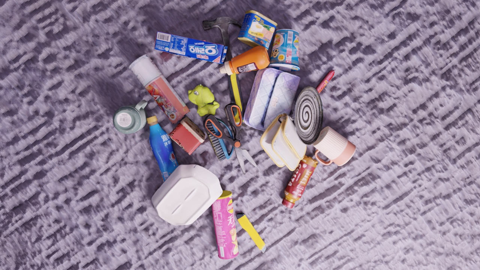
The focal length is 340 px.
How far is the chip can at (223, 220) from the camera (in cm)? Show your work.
Edges: (222, 190), (231, 258)
Physical size across the line of sight: about 22.1 cm
Apparent size = sqrt((231 - 222)^2 + (258 - 190)^2) = 69 px
Depth = focal length * physical size / apparent size = 340 * 22.1 / 69 = 108.9 cm
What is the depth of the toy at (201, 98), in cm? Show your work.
Edges: (196, 86), (214, 114)
Physical size across the line of sight: about 10.5 cm
Apparent size = sqrt((214 - 196)^2 + (114 - 86)^2) = 33 px
Depth = focal length * physical size / apparent size = 340 * 10.5 / 33 = 108.2 cm
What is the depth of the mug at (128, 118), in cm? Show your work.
Edges: (113, 118), (146, 117)
Physical size across the line of sight: about 10.0 cm
Apparent size = sqrt((146 - 113)^2 + (118 - 117)^2) = 33 px
Depth = focal length * physical size / apparent size = 340 * 10.0 / 33 = 103.0 cm
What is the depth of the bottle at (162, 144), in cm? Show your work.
Edges: (150, 116), (171, 174)
Physical size across the line of sight: about 19.0 cm
Apparent size = sqrt((171 - 150)^2 + (174 - 116)^2) = 62 px
Depth = focal length * physical size / apparent size = 340 * 19.0 / 62 = 104.2 cm
